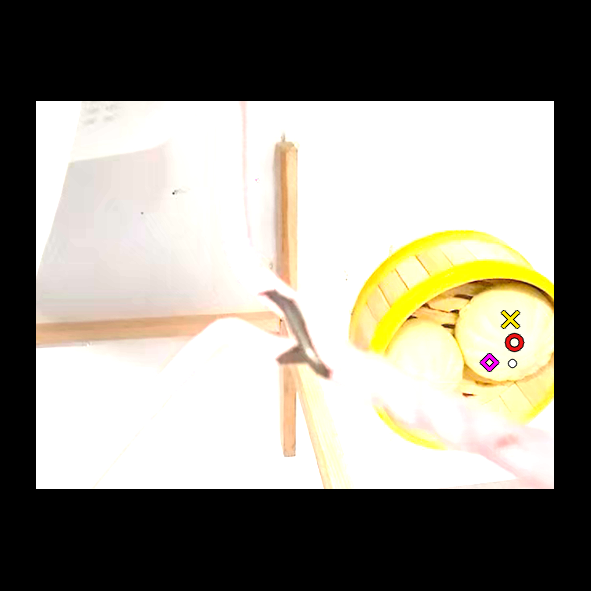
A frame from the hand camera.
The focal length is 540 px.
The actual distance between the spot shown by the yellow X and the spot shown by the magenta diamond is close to 0.04 meters.
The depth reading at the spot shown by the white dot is 0.43 meters.
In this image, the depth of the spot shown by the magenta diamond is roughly 0.44 meters.
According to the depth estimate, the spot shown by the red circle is 0.43 meters from the camera.
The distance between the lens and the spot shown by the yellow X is 0.43 meters.
